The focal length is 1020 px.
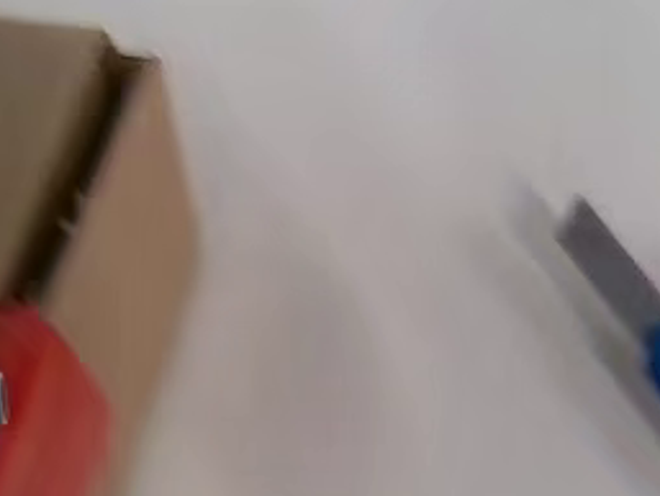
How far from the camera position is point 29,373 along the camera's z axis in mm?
117

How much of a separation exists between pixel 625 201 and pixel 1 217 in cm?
11.1

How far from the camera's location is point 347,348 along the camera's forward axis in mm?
181

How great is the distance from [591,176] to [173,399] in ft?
0.28

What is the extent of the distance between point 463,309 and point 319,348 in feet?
0.09

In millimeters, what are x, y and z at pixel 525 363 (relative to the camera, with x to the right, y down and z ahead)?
(34, 20, 175)

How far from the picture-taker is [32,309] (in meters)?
0.12

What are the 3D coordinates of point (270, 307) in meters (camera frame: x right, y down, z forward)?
(-0.011, 0.011, 0.186)

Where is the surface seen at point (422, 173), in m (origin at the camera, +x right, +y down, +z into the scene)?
(0.017, -0.014, 0.194)

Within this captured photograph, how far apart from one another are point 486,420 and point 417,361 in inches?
0.63

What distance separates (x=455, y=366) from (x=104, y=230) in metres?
0.07

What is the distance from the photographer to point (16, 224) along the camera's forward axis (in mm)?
127

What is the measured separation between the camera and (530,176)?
0.626 feet

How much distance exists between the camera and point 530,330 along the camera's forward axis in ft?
0.58

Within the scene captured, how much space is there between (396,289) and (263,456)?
0.04 metres

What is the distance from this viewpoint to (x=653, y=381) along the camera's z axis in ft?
0.56

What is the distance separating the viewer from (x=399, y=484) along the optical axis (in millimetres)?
169

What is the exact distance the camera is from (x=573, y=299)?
0.18 meters
